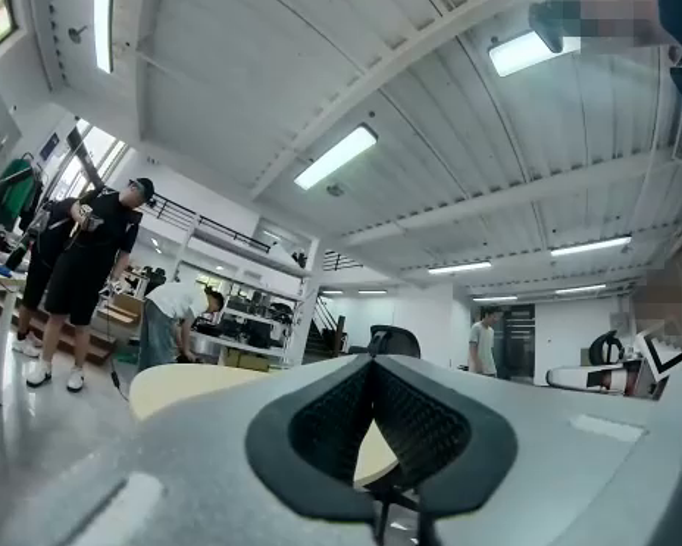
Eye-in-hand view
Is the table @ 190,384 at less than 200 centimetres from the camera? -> yes
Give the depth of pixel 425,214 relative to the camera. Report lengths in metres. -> 2.888 metres
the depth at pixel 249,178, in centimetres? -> 310.0 centimetres
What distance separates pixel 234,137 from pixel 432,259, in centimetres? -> 414.7 centimetres
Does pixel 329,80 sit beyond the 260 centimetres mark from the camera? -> no
